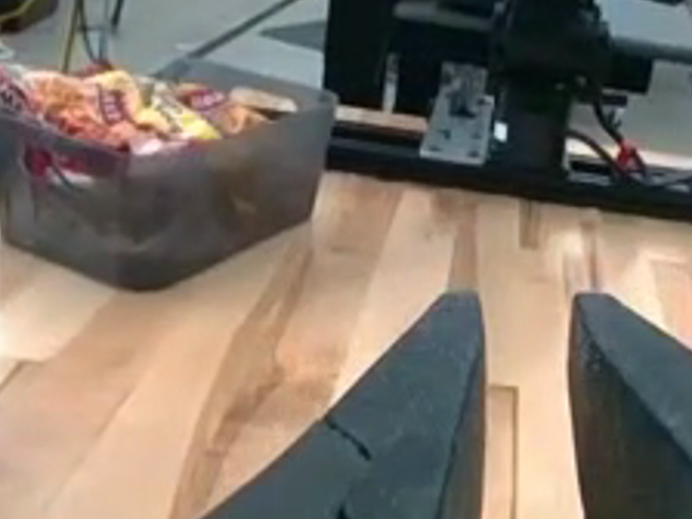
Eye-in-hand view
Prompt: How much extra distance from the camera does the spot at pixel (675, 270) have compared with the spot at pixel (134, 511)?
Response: 262 mm

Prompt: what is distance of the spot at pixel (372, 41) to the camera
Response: 1203 mm

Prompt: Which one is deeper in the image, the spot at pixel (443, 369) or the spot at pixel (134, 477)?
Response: the spot at pixel (134, 477)

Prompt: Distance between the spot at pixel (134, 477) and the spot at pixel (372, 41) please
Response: 860 mm

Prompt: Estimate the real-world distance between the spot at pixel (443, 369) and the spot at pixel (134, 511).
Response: 349 mm

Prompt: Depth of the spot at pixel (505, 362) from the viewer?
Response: 535 mm

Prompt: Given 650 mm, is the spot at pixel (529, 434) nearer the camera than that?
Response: yes

